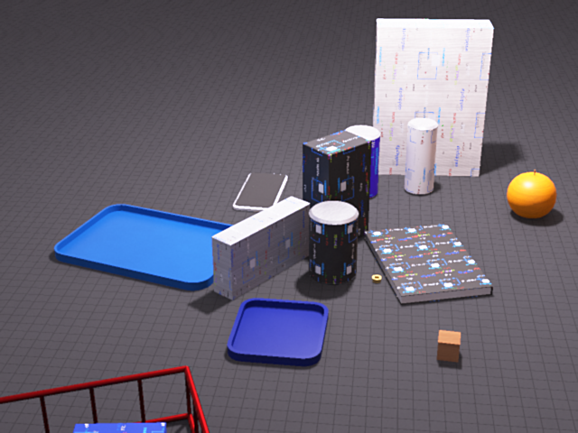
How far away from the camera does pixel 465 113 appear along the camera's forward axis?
5.440 ft

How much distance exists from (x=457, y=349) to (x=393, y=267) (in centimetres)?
23.2

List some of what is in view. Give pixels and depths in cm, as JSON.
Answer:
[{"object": "cube", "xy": [448, 345], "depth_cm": 117.7}, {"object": "can", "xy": [421, 156], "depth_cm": 160.1}]

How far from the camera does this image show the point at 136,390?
3.725 ft

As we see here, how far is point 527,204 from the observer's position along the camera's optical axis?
59.68 inches

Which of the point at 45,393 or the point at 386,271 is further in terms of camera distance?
the point at 386,271

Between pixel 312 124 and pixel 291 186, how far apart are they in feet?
1.055

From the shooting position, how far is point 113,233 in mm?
1509

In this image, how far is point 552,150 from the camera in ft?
6.001

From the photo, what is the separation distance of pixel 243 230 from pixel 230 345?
0.195m

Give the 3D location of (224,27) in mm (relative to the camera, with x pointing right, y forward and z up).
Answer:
(-194, 2690, 567)

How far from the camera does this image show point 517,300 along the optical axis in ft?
4.327

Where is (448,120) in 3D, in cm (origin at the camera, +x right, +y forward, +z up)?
(29.6, 166.7, 17.9)

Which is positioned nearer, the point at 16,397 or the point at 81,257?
the point at 16,397

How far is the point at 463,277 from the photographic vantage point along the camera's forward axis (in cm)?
135.0

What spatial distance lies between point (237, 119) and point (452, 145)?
1.728ft

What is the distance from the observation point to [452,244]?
56.74 inches

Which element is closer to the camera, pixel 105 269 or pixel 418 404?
pixel 418 404
